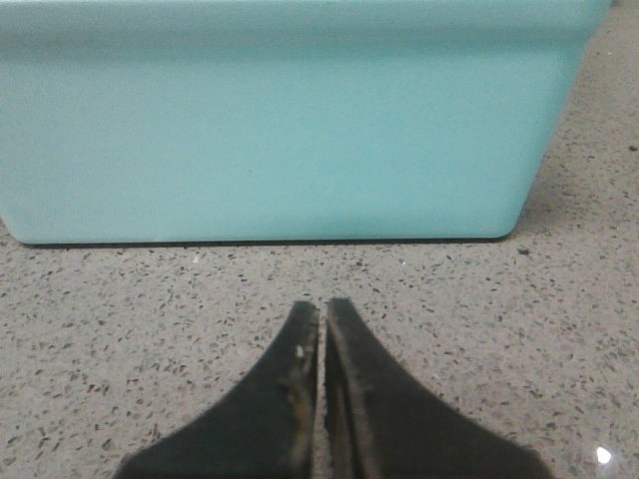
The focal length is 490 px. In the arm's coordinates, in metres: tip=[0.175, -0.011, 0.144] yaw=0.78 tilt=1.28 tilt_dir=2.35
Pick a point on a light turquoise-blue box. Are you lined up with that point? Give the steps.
Light turquoise-blue box: pixel (163, 120)
Where the gripper would land if it went straight down: (309, 459)
Error right in the picture ≈ -0.056 m
Error up in the picture ≈ 0.088 m
Picture right, in the arm's axes = (cos(yaw), sin(yaw)) = (cos(0.78), sin(0.78)) = (0.711, 0.703)
Picture up, in the arm's axes = (-sin(yaw), cos(yaw)) = (-0.703, 0.711)
Move = error right · picture right + error up · picture up = -0.056 · (0.711, 0.703) + 0.088 · (-0.703, 0.711) = (-0.102, 0.023) m
Target = tip + move = (0.175, -0.011) + (-0.102, 0.023) = (0.073, 0.012) m
Length of the move = √((-0.102)² + 0.023²) = 0.105 m
Lined up (within 0.02 m)? 0.105 ≥ 0.02, so no
